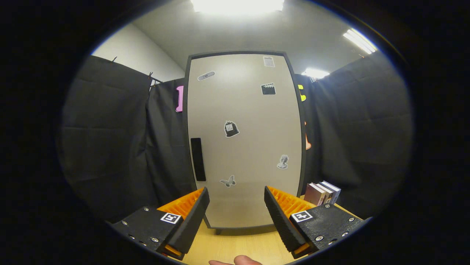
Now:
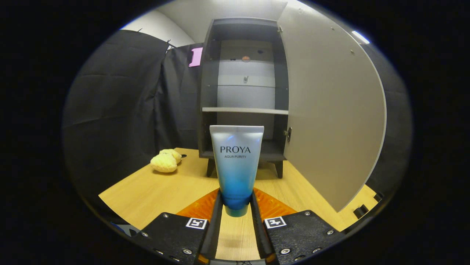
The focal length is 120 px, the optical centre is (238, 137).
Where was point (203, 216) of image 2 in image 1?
on the gripper
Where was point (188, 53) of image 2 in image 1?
[173, 93]
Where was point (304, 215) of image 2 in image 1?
on the gripper
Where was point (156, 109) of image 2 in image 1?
[149, 164]
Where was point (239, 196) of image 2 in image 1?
moved
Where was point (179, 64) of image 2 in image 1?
[165, 109]
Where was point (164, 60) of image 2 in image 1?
[148, 102]
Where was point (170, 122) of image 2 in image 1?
[167, 178]
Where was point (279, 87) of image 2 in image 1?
hidden
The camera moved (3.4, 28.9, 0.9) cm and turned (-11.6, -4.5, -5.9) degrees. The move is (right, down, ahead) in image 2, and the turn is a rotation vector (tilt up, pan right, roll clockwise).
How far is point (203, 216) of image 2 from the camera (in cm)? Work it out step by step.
In image 1: it moves with the camera, so can't triangulate
Estimated depth ≈ 7.4 cm
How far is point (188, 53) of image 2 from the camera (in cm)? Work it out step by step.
In image 1: (173, 93)
Lens distortion: too large to triangulate
Estimated depth ≈ 90.2 cm
